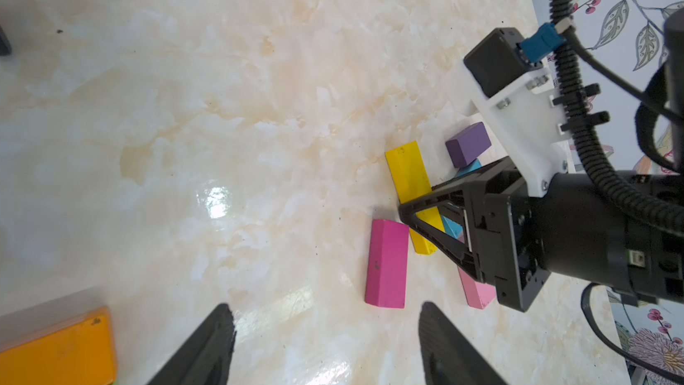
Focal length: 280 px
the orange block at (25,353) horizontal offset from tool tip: left: 12.0 centimetres
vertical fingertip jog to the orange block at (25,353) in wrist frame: down: 2.5 centimetres
